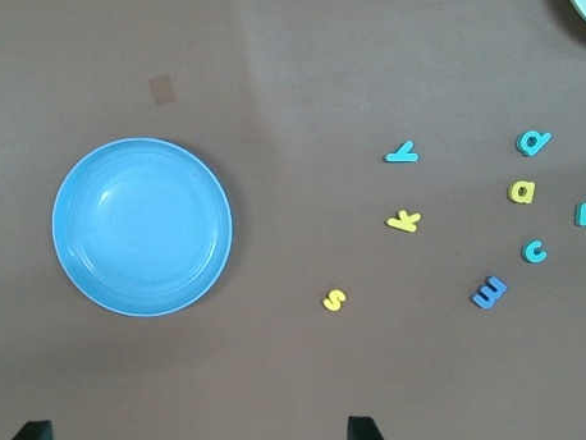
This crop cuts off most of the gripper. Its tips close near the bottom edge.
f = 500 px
- Along the approach axis only, how far from the fingertips to the blue plate seen at (143, 225)?
- 15.8 in
- Gripper pointing at the blue plate seen at (143, 225) with under 1.8 in of offset from its axis? Return a boolean.
- False
